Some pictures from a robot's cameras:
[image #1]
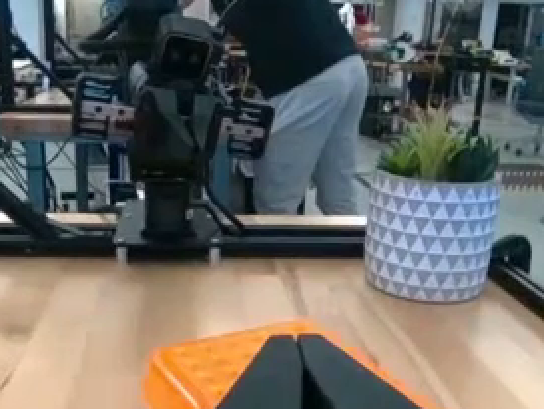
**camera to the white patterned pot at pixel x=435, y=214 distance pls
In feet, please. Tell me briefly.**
It's 2.0 feet away.

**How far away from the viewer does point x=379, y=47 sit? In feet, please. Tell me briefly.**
It's about 15.5 feet away.

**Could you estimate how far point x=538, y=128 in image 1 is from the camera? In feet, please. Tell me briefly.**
I'd estimate 14.8 feet.

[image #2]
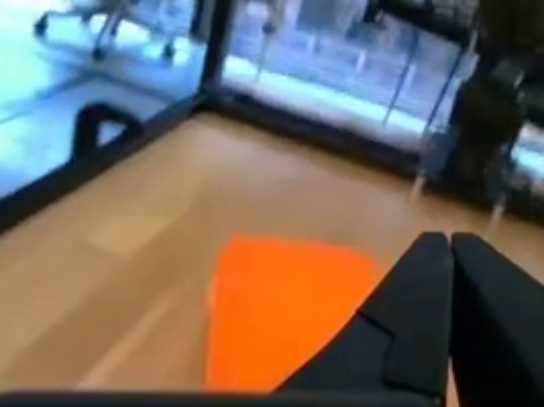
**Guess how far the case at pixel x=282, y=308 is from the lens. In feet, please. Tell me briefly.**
It's roughly 1.7 feet from the lens.

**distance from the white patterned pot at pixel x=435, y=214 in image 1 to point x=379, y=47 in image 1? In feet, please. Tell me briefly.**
14.1 feet or so.

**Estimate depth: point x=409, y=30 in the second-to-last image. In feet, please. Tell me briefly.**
It's roughly 15.6 feet from the lens.

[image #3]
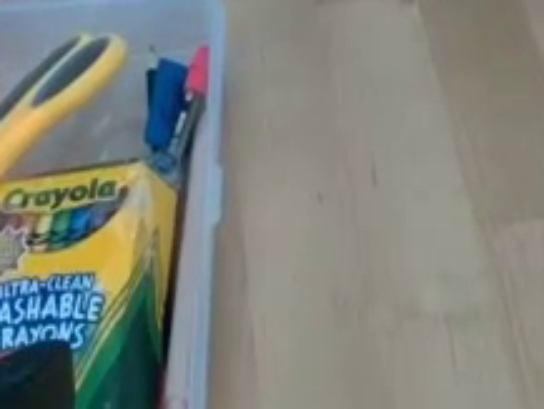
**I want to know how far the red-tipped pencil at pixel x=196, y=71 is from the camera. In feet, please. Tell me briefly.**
The camera is 1.2 feet from the red-tipped pencil at pixel x=196, y=71.

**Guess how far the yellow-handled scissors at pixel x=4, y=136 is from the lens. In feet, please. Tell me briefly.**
I'd estimate 1.1 feet.

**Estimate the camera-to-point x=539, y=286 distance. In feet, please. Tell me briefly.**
1.0 feet or so.

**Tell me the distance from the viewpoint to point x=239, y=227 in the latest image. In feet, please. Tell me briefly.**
Around 1.1 feet.

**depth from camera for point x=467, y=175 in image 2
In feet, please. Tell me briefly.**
Estimated at 2.7 feet.

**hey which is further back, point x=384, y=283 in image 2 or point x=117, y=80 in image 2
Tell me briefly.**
Point x=117, y=80 in image 2 is deeper.

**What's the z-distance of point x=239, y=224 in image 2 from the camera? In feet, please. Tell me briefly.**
Estimated at 2.2 feet.

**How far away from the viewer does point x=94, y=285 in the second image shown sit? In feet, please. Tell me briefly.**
It's about 1.8 feet away.

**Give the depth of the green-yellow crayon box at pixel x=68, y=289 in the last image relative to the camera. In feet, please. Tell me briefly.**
It's roughly 1.0 feet from the lens.

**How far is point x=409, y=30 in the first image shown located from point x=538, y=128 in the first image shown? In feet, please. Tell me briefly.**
~3.7 feet

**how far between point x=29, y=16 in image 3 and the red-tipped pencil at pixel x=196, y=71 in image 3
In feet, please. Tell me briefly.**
They're about 0.3 feet apart.

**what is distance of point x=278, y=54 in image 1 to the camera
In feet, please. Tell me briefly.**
Roughly 6.5 feet.

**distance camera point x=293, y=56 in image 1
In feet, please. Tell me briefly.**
Around 6.5 feet.

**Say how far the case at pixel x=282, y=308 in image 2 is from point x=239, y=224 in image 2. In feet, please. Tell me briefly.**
Best guess: 0.6 feet.

